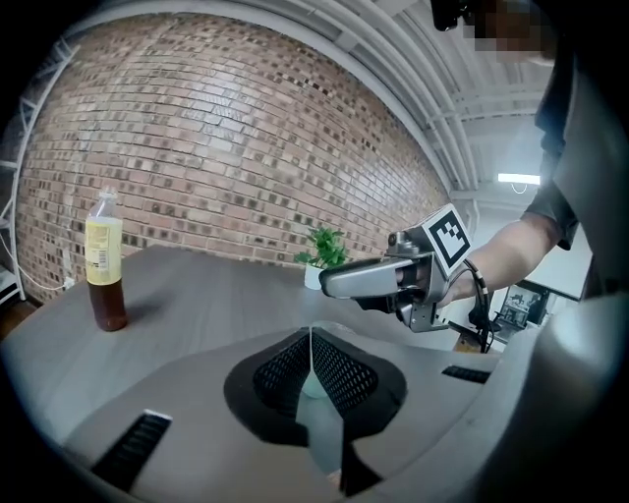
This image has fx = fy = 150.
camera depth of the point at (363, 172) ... 97.3 cm.
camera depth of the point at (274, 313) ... 36.2 cm.
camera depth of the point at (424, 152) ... 135.6 cm.
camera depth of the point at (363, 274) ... 13.3 cm.
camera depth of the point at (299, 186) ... 78.3 cm.
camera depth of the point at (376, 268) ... 13.3 cm.
